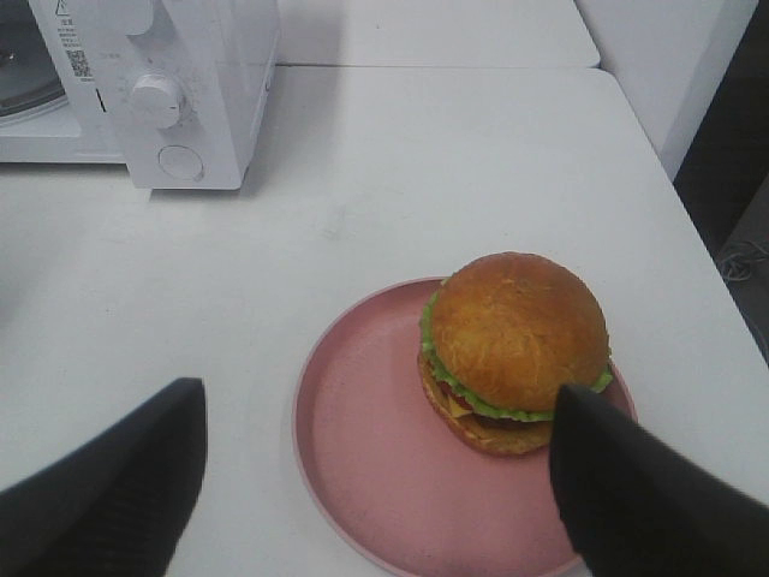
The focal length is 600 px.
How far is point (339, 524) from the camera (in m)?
0.328
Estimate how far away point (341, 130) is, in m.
0.606
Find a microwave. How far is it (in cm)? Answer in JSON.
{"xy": [153, 87], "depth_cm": 43.5}
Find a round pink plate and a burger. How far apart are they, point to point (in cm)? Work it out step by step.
Round pink plate: pixel (428, 505), depth ≈ 34.5 cm
Burger: pixel (513, 327), depth ≈ 32.1 cm
Offset in the image plane ≈ 11.3 cm
Depth offset = 34.5 - 32.1 = 2.4 cm
Straight-line distance = sqrt(offset in the image plane^2 + depth offset^2) = sqrt(11.3^2 + 2.4^2) = 11.6 cm
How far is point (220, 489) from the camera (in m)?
0.358
